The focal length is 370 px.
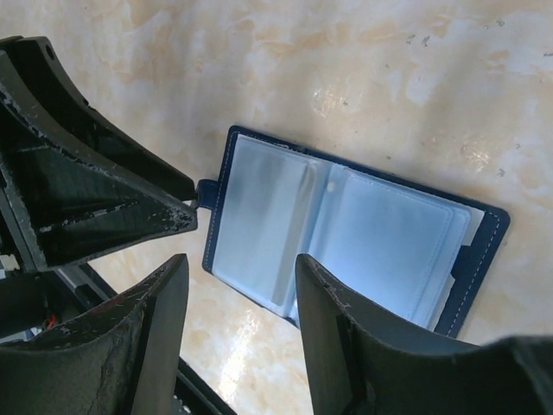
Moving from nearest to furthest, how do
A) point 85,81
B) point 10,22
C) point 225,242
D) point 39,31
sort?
point 225,242, point 85,81, point 39,31, point 10,22

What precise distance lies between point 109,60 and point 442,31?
10.11 inches

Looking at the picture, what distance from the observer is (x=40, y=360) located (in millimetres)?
41

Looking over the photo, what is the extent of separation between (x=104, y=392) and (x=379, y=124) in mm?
168

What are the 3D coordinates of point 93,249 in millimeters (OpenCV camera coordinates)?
(-92, 21, 181)

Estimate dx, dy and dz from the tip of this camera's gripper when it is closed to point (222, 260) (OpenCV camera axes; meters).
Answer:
(-0.023, 0.014, 0.101)

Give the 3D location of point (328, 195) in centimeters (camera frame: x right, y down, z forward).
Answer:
(2.7, -0.6, 20.0)

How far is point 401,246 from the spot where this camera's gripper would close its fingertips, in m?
0.081

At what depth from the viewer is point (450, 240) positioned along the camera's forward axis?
0.170m

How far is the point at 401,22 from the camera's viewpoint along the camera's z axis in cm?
17.7

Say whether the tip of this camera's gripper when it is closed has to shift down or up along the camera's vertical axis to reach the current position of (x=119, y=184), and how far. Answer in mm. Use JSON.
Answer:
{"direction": "up", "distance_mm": 32}

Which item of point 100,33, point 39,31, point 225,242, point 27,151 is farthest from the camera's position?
point 39,31

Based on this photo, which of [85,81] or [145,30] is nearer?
[145,30]

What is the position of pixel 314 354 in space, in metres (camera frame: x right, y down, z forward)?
(0.011, 0.043, 0.109)

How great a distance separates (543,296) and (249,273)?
0.149m

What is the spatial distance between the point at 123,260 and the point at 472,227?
0.276m

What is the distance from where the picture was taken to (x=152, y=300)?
9.3 centimetres

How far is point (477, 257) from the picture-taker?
0.169m

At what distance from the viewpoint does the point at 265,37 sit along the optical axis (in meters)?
0.219

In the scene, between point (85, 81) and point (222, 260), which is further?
point (85, 81)

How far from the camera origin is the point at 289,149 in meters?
0.212

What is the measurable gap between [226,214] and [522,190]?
0.516 ft

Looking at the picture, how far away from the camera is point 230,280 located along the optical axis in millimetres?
247

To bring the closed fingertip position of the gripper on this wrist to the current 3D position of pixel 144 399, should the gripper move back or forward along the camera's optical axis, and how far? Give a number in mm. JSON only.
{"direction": "back", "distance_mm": 65}

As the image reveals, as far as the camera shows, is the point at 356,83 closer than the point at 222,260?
Yes

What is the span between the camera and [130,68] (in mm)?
289

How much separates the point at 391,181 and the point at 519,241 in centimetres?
5.9
